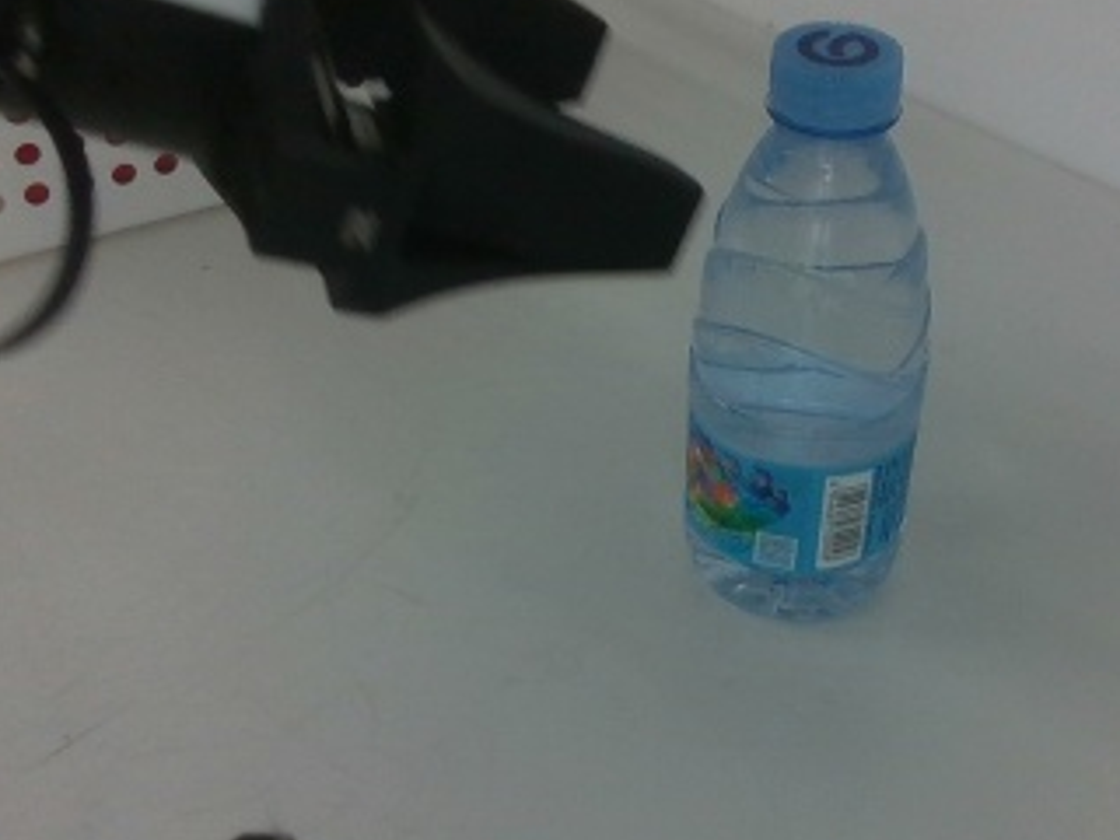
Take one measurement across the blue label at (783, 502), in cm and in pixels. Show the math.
True span ≈ 6.0 cm
Endpoints: (689, 495), (905, 512)
Span in pixels = √((905 - 689)² + (512 - 495)²) = 217 px
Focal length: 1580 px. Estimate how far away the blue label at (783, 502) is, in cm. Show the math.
Distance from the camera = focal length · true span / span in pixels = 1580 · 6.0 / 217 = 43.7 cm
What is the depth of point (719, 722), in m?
0.430
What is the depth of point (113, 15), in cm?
28.0
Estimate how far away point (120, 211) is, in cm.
60.0
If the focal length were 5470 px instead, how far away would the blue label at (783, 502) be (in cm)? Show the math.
Distance from the camera = focal length · true span / span in pixels = 5470 · 6.0 / 217 = 151.2 cm
